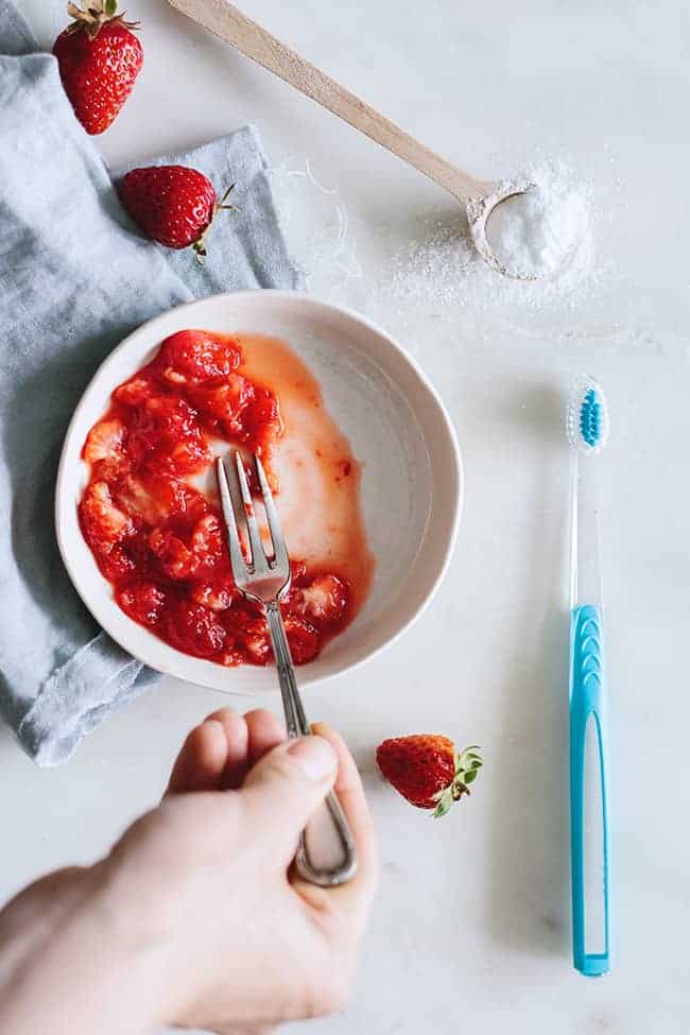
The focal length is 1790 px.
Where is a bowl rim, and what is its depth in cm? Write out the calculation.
Position in the image: (324, 310)
Opposite edges: (66, 565), (445, 412)
Span in pixels = √((445 − 66)² + (565 − 412)²) = 409 px
Real span ≈ 13.0 cm
Distance from the camera = focal length × real span ÷ span in pixels = 1790 × 13.0 ÷ 409 = 56.9 cm
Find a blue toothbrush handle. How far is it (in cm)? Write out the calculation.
Position in the image: (580, 722)
Opposite edges: (586, 604), (586, 973)
Span in pixels = 973 − 604 = 369 px
Real span ≈ 12.3 cm
Distance from the camera = focal length × real span ÷ span in pixels = 1790 × 12.3 ÷ 369 = 59.7 cm
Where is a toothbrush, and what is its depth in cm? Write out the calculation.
Position in the image: (588, 687)
Opposite edges: (584, 381), (588, 976)
Span in pixels = √((588 − 584)² + (976 − 381)²) = 595 px
Real span ≈ 19.8 cm
Distance from the camera = focal length × real span ÷ span in pixels = 1790 × 19.8 ÷ 595 = 59.6 cm
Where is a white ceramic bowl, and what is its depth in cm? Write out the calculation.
Position in the image: (374, 434)
Opposite edges: (58, 530), (453, 437)
Span in pixels = √((453 − 58)² + (530 − 437)²) = 406 px
Real span ≈ 13.2 cm
Distance from the camera = focal length × real span ÷ span in pixels = 1790 × 13.2 ÷ 406 = 58.2 cm
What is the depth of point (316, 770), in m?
0.456
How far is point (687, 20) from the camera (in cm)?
60.5
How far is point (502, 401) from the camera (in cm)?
60.1
